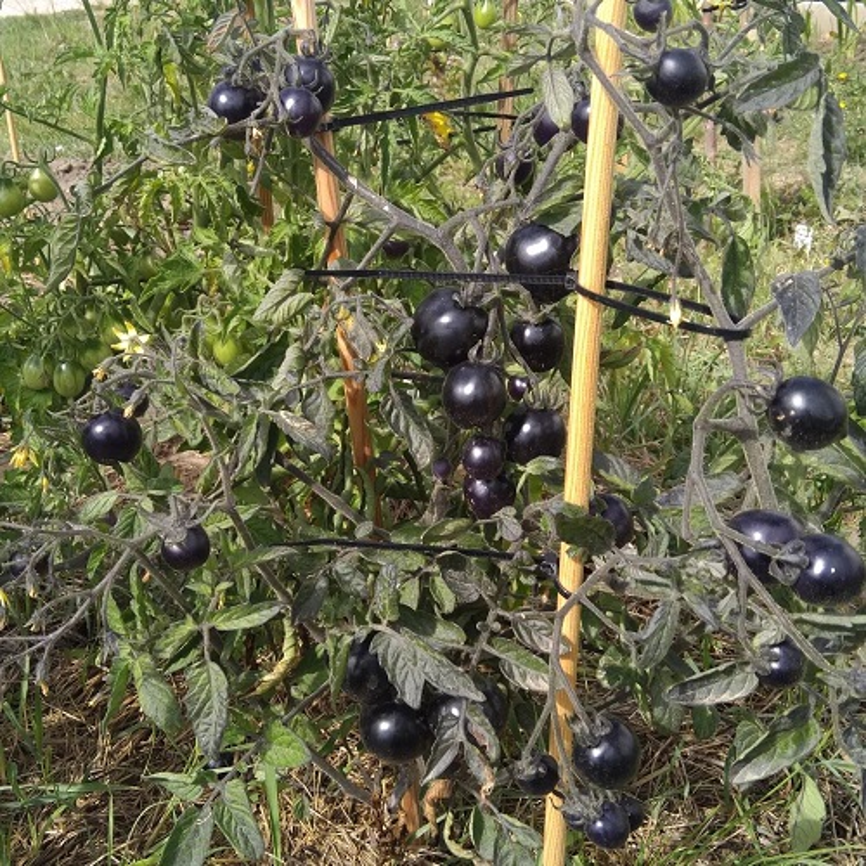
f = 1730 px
[request] Would the wilted leaf near (716, 685) go between two walls 1.5 inches apart?
[reply] Yes.
[request] How far away does the round black fruit near (541, 258) sit from the point where this was shot? No need to be exact. Write numbers in words.
[reply] Forty inches.
[request] I'm wondering whether the round black fruit near (541, 258) is less wide than 0.71 inches.
[reply] No.
[request] how far away is the black cable tie near (567, 283) from the green leaf near (827, 153)
No need to be exact. Write numbers in words.
[reply] Seven inches.
